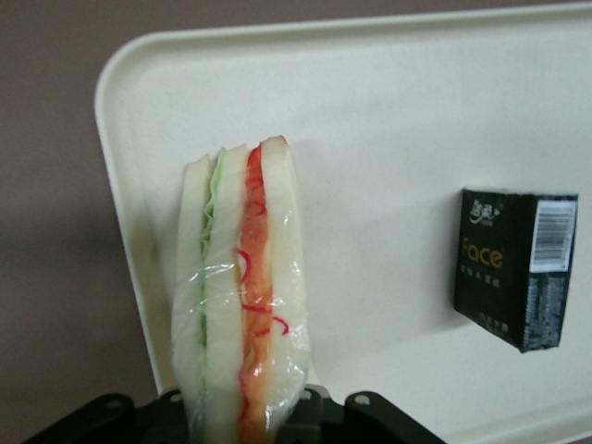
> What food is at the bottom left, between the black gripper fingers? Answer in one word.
Sandwich
> I'd like the distance from the camera to pixel (192,278). Tell me briefly.
Roughly 12.2cm.
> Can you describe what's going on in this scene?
A sandwich in clear plastic wrap, with green and red fillings, sits near a black gripper at the bottom of the view. To its right, a small dark packet with a barcode and the word "Face" rests on a pale tray with rounded corners. The tray lies on a plain brownish surface.
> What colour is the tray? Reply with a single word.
White
> Is the gap between the camera and the tray at (416,121) smaller than 10cm? Answer yes or no.
no
> Does pixel (79,413) lie farther from the camera than pixel (483,152)? Answer yes or no.
no
